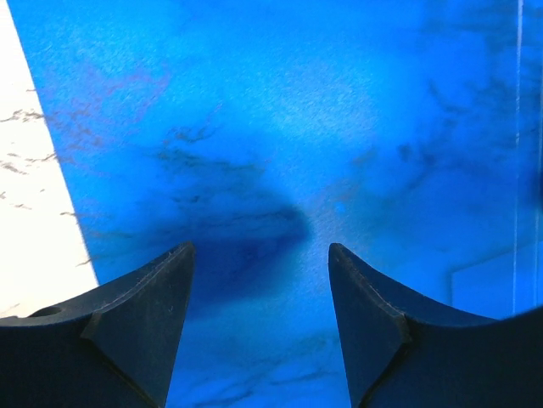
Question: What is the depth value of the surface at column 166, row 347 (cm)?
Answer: 11.3 centimetres.

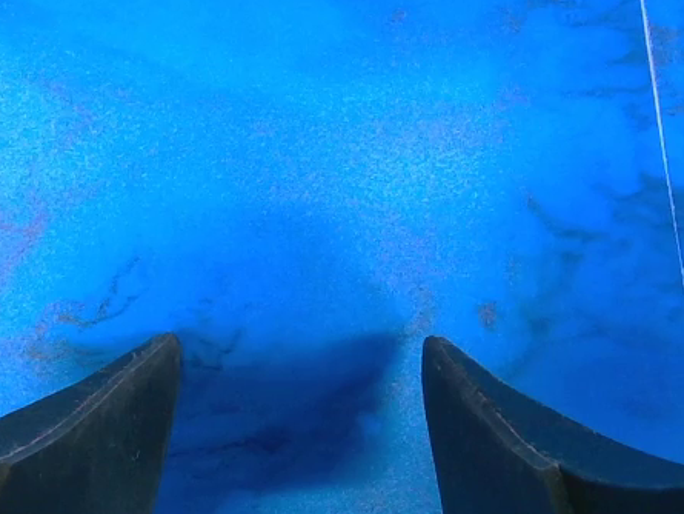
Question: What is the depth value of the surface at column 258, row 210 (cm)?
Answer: 14.6 centimetres.

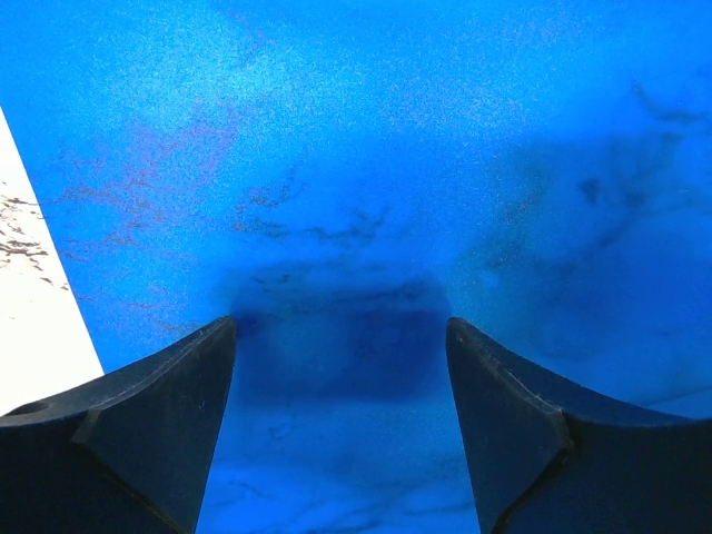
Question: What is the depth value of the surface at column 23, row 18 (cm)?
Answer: 12.3 centimetres.

